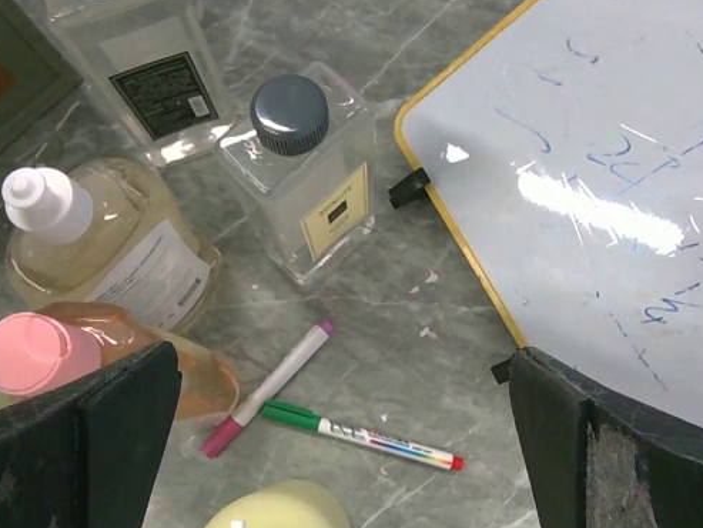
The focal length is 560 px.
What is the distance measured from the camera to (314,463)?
38.0 cm

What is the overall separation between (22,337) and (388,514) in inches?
10.22

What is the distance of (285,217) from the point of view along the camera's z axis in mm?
288

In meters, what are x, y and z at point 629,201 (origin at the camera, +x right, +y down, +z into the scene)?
(0.170, -0.038, 0.340)

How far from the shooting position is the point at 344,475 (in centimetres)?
37.6

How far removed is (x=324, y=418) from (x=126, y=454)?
278mm

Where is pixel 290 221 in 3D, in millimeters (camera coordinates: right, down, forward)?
(-32, -22, 296)

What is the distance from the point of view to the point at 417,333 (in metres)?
0.404

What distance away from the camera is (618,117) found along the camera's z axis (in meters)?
0.342

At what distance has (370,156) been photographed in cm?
30.8

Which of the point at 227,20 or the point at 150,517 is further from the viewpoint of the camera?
the point at 227,20

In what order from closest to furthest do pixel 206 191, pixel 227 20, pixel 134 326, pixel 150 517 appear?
pixel 134 326
pixel 150 517
pixel 206 191
pixel 227 20

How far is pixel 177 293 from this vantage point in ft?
1.178

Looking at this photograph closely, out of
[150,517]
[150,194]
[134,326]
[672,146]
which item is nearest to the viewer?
[134,326]

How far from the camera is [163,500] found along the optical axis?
14.76 inches

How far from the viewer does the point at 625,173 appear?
1.118 feet

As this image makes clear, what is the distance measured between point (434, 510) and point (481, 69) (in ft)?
0.986

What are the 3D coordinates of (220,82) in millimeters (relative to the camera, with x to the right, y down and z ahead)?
(-88, -122, 384)

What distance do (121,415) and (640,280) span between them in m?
0.318

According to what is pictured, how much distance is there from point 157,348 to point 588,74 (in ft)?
1.059

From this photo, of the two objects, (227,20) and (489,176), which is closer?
(489,176)

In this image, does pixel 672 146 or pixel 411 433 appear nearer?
pixel 672 146

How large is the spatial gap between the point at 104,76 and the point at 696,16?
1.135 feet
